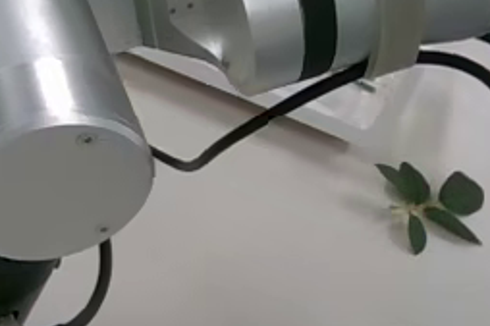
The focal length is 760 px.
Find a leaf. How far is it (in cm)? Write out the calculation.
Position in the image: (460, 191)
Edges: (446, 180), (476, 210)
Span in the image = √((476 − 446)² + (210 − 180)²) = 42 px
Physical span ≈ 4.1 cm
Distance from the camera = focal length × physical span / span in the image = 760 × 4.1 / 42 = 74.2 cm
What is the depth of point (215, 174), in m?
0.694
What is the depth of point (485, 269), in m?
0.680
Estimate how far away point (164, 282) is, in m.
0.579
